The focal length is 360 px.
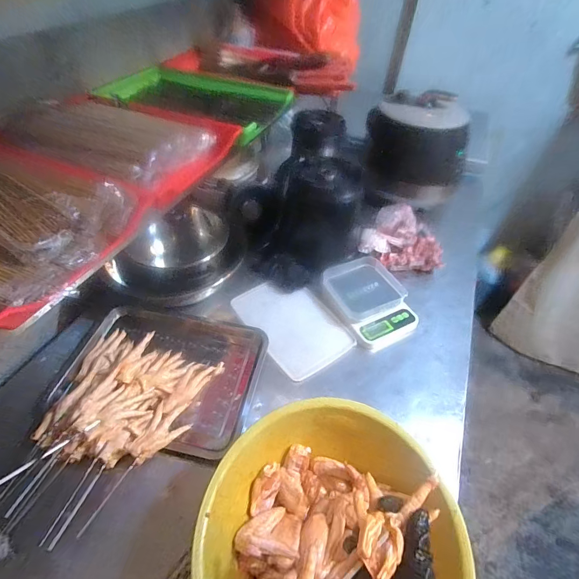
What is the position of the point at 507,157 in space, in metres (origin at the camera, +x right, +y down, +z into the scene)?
(0.976, -0.593, 1.594)

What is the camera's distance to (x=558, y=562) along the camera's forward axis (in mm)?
1157

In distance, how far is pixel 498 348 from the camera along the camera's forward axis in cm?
163.4

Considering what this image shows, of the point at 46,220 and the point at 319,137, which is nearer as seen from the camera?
the point at 46,220

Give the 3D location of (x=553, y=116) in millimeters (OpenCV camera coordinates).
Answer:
(1119, -734, 1507)

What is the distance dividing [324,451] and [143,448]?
10.74 inches

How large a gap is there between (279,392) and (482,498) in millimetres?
1072

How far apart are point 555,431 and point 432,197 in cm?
113.2

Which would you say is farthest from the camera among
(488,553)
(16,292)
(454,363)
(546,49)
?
(546,49)

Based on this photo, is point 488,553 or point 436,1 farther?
point 436,1

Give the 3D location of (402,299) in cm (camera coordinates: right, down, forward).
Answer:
(24.5, 2.3, 77.4)

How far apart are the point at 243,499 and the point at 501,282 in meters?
1.685

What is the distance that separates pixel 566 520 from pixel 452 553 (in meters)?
1.246

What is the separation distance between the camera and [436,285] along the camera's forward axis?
0.887 metres

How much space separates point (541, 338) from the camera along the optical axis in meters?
1.572

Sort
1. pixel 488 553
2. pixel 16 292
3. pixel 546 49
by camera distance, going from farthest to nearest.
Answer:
pixel 546 49
pixel 488 553
pixel 16 292

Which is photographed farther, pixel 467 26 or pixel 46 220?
pixel 467 26

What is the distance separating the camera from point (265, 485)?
0.501 meters

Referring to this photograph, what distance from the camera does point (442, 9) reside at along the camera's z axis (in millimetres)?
1426

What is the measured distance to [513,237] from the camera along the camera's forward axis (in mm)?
1699

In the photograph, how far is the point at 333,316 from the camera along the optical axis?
2.514 feet

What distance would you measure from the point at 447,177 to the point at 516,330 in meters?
0.981

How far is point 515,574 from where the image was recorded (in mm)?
1121
